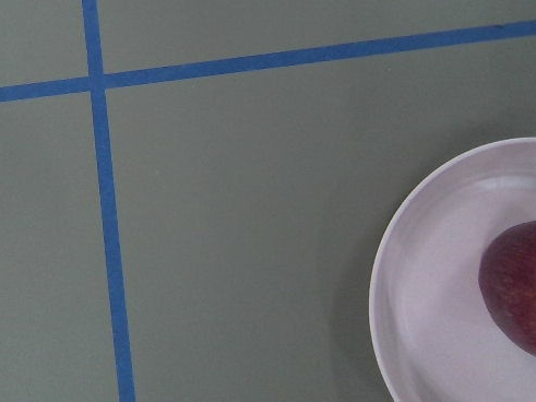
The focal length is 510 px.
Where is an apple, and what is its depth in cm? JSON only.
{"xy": [525, 288], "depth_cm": 26.2}
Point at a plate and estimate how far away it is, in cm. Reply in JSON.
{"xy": [427, 282], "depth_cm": 31.5}
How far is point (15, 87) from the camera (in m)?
0.343
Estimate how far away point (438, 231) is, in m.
0.316
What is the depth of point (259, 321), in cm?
32.4
